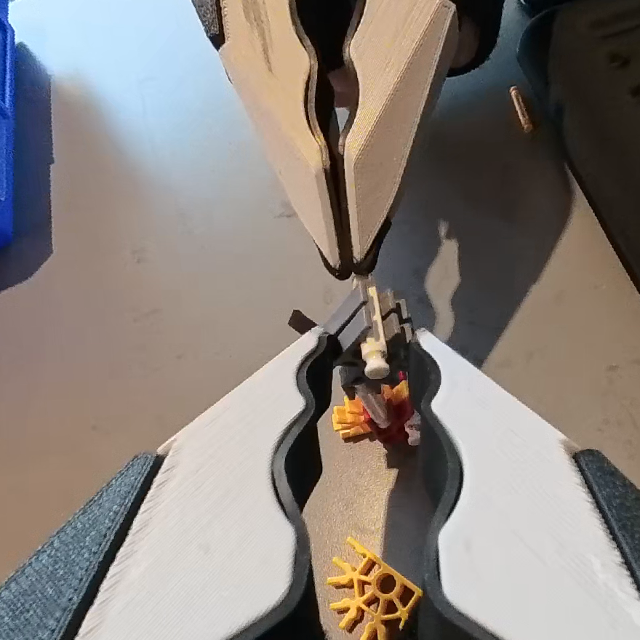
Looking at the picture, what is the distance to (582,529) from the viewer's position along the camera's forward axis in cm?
7.4

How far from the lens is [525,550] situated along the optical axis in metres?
0.07

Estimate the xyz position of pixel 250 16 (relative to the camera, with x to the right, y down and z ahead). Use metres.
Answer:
(-0.016, -0.074, 0.162)

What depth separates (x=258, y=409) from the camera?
0.10 meters

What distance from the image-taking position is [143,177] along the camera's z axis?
0.32 metres

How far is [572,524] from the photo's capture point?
7.5 centimetres

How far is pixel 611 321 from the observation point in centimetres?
19.7

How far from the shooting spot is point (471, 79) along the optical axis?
28.1 centimetres

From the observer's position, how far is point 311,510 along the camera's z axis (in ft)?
0.65

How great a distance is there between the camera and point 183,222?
0.958 feet
